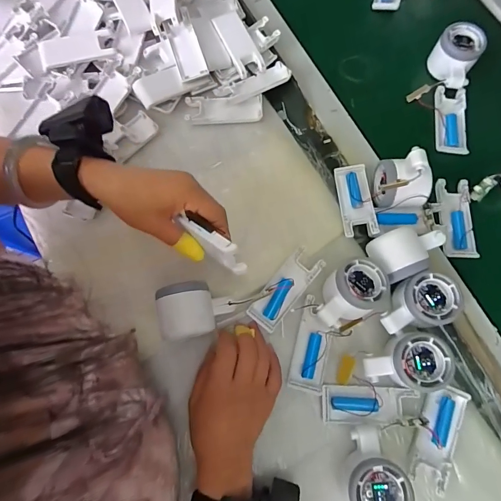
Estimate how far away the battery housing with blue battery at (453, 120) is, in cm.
50.1
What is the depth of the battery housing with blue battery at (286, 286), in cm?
42.3
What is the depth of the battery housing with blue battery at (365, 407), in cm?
39.1
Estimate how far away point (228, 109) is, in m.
0.48
